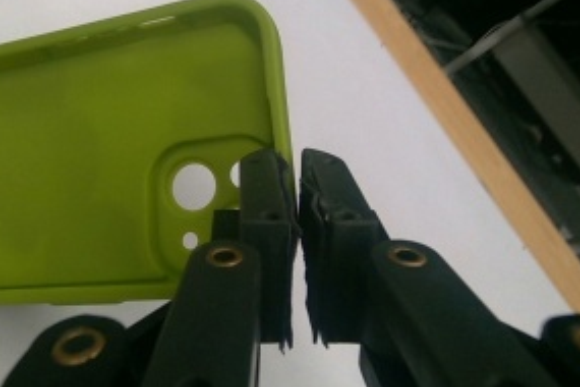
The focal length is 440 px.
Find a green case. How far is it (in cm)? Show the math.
Position in the image: (9, 149)
Endpoints: (35, 36), (62, 302)
Apparent span = √((62 - 35)² + (302 - 36)²) = 267 px
Actual span ≈ 6.7 cm
Distance from the camera = focal length · actual span / apparent span = 440 · 6.7 / 267 = 11.0 cm
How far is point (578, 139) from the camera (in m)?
1.447
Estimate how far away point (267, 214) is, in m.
0.074
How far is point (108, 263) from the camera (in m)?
0.099
